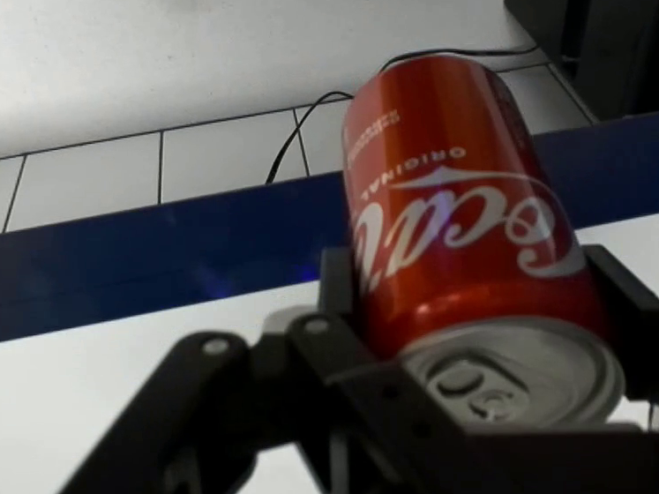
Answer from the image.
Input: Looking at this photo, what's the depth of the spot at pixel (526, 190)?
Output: Approximately 14.6 centimetres.
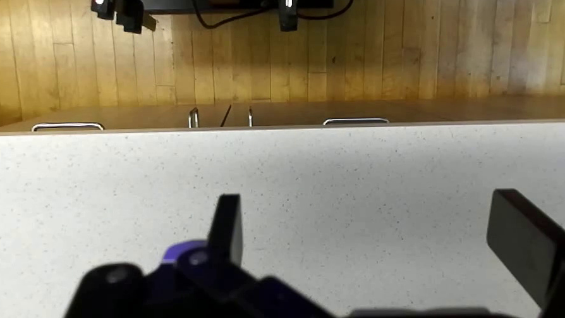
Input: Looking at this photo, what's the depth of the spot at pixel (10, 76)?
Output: Approximately 131.3 centimetres.
